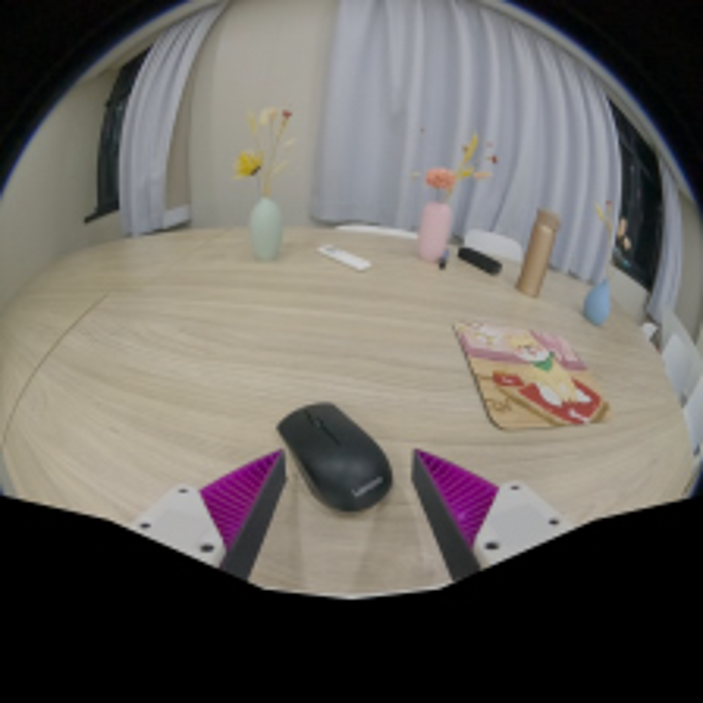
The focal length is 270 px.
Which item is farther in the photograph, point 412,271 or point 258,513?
point 412,271

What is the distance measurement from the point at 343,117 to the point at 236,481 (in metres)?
1.207

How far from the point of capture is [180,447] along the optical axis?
0.648ft

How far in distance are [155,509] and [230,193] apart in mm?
1369

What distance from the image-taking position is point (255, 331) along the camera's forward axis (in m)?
0.345

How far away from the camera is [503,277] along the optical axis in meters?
0.619

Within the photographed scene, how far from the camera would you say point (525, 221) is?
1.023 m

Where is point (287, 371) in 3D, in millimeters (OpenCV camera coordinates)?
(-70, 23, 291)

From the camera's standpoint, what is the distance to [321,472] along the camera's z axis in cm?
17.6

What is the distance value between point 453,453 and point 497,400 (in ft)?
0.316

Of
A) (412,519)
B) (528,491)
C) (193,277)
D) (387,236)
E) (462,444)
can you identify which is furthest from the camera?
(387,236)

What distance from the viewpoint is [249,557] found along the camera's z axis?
0.076 metres

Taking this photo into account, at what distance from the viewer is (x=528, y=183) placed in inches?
35.16

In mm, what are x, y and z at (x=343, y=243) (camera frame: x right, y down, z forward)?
(-22, -277, 675)

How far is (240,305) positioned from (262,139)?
102.9cm

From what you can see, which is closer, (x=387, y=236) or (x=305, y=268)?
(x=305, y=268)

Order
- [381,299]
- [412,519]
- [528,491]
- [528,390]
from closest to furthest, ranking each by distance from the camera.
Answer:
[528,491] → [412,519] → [528,390] → [381,299]

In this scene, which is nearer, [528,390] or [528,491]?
[528,491]

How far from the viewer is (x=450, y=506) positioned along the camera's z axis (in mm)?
91

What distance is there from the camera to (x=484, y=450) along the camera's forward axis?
22.7 centimetres

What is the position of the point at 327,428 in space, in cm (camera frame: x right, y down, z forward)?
(-1.9, 6.0, 20.7)

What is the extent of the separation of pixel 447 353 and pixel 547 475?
20.1 cm

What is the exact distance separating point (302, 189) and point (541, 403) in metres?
1.195
